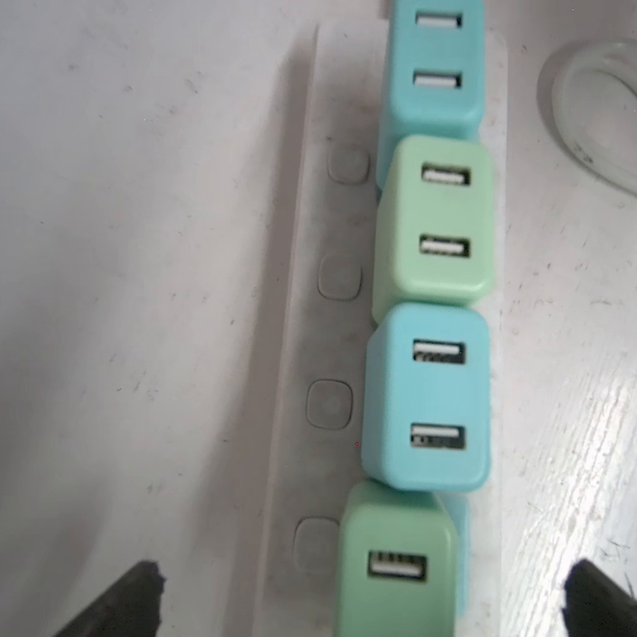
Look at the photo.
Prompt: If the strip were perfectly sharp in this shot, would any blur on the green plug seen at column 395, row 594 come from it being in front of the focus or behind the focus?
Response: In front of the focus.

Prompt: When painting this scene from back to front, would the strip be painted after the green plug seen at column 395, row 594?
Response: No.

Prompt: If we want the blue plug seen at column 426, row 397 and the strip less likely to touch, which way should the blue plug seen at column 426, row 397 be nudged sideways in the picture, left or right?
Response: Right.

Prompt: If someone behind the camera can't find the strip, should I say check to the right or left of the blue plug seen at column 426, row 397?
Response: Left.

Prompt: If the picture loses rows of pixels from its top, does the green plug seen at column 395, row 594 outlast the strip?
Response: Yes.

